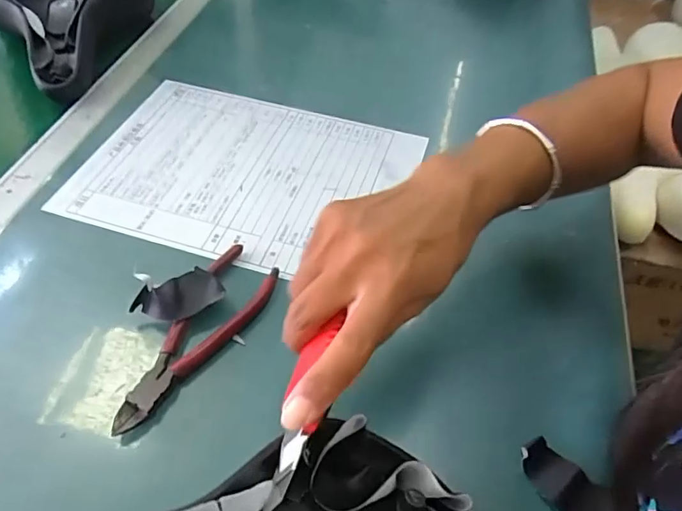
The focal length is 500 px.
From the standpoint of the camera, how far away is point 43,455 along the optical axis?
0.994 feet

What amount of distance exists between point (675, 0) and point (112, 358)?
132.9 centimetres

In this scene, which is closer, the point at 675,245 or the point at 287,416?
the point at 287,416

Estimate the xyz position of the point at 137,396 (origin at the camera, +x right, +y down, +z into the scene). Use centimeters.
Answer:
(-12.9, 8.9, 31.9)

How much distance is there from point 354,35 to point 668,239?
52.9 cm

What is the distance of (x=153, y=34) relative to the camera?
2.075 feet

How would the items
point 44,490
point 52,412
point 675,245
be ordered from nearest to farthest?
1. point 44,490
2. point 52,412
3. point 675,245

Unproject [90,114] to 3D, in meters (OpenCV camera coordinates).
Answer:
(-0.256, -0.144, 0.513)

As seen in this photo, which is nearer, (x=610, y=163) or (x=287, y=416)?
(x=287, y=416)

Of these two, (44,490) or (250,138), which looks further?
(250,138)

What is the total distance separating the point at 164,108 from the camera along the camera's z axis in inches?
20.73

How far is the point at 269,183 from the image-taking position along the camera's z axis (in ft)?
1.513

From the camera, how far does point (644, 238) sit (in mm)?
676

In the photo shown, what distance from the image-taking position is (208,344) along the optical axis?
1.134 ft

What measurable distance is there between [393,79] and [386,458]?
2.169ft

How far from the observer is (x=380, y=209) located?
25.8 cm

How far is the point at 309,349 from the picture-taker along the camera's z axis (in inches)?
9.88

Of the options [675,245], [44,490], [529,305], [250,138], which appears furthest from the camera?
[675,245]

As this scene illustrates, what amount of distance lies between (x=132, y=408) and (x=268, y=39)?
0.578 m

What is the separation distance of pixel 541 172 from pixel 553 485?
187 millimetres

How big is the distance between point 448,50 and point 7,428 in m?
0.706

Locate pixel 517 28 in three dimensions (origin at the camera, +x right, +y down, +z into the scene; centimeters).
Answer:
(25.1, -32.3, 71.5)

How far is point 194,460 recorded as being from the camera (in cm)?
30.8
